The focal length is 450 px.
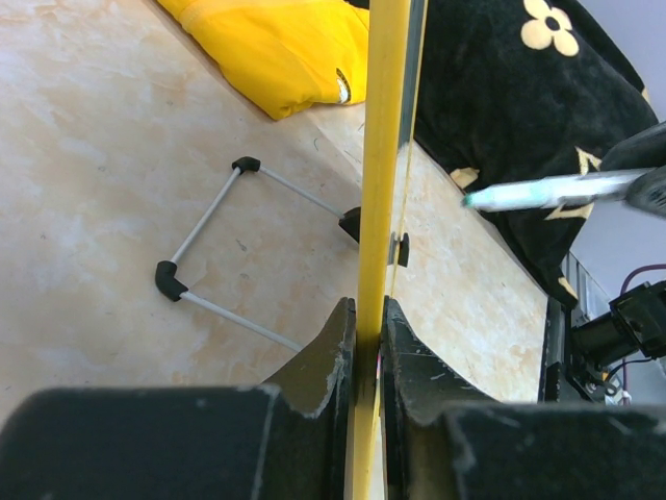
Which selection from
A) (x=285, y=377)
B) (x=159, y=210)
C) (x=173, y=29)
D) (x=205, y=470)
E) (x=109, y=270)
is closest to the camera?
(x=205, y=470)

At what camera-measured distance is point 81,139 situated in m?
0.29

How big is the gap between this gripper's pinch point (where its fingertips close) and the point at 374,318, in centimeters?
3.2

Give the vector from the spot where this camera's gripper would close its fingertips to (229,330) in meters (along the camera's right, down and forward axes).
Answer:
(-0.074, 0.030, 0.131)

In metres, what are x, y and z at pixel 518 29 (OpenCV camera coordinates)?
(0.251, -0.298, 0.586)

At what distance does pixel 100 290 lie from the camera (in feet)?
0.80

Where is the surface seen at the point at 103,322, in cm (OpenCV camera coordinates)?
(-11.5, 3.7, 23.5)

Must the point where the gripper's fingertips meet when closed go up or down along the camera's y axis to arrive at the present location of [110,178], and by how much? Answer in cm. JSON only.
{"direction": "up", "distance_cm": 6.3}

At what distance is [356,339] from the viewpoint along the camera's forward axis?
0.12m

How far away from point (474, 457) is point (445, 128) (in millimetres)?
669

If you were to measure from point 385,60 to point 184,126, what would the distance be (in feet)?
1.03

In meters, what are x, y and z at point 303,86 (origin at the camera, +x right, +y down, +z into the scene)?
(-0.029, -0.162, 0.451)

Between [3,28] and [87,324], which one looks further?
[3,28]

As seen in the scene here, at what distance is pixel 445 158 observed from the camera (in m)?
0.67

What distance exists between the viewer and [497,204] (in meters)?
0.15

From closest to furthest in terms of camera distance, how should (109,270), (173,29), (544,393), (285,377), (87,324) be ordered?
(285,377) → (87,324) → (109,270) → (173,29) → (544,393)

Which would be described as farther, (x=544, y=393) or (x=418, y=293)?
(x=544, y=393)

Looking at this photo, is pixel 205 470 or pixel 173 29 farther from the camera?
pixel 173 29

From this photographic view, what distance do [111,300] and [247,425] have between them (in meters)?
0.24

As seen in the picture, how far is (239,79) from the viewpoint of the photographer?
1.395 feet

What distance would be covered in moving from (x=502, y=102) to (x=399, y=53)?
598 mm

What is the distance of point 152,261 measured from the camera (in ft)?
0.90

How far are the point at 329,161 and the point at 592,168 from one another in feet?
1.28

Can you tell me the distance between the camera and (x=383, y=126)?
0.08 m

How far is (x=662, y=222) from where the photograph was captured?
778mm

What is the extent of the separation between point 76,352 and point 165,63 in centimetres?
26.6

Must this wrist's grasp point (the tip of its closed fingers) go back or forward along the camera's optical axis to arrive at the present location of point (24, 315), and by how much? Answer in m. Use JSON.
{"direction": "forward", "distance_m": 0.067}
